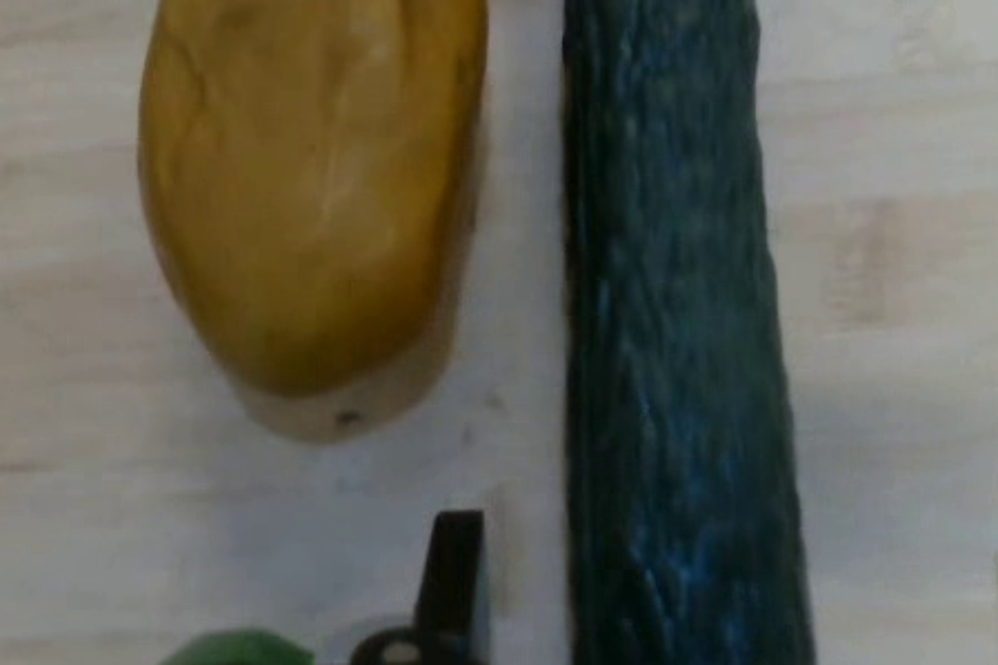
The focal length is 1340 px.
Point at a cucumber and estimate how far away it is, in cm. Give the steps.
Pixel: (676, 294)
Edges: (566, 279), (773, 266)
Size in pixels = sqrt((773 - 566)**2 + (279 - 266)**2) = 207 px
Actual size ~ 3.4 cm
Depth = focal length * actual size / size in pixels = 1340 * 3.4 / 207 = 22.0 cm
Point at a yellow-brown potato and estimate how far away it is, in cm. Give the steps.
Pixel: (312, 116)
Edges: (140, 93), (474, 140)
Size in pixels = sqrt((474 - 140)**2 + (140 - 93)**2) = 337 px
Actual size ~ 5.3 cm
Depth = focal length * actual size / size in pixels = 1340 * 5.3 / 337 = 21.1 cm
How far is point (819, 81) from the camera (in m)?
0.249
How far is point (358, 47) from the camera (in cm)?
20.6
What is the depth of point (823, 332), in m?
0.240
